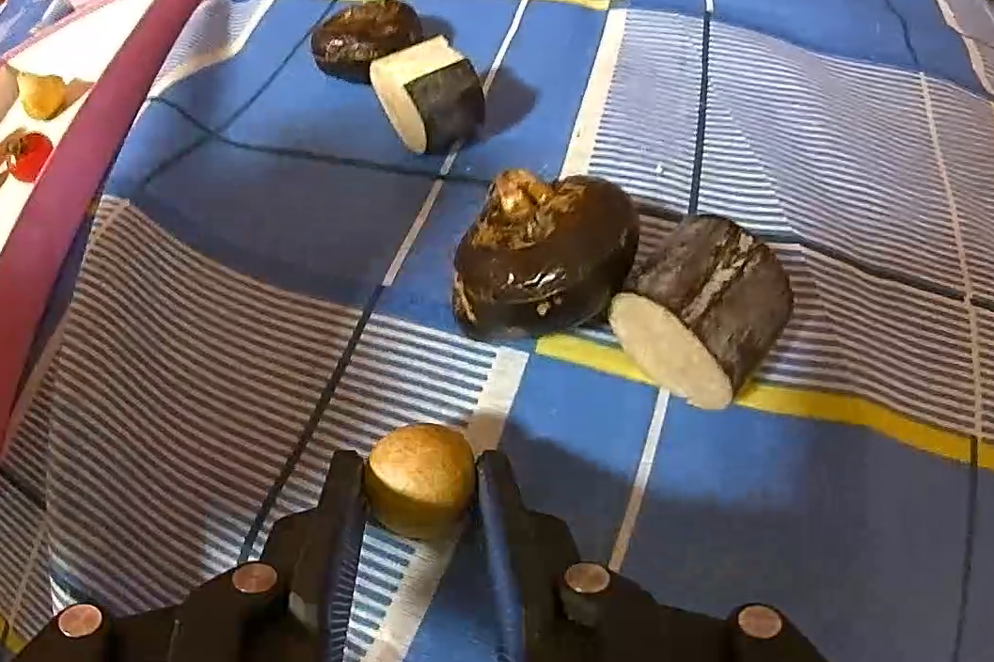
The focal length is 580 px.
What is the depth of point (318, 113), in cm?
20.6
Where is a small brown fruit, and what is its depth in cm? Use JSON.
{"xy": [419, 478], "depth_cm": 10.8}
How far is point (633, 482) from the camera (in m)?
0.117
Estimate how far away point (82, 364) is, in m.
0.142
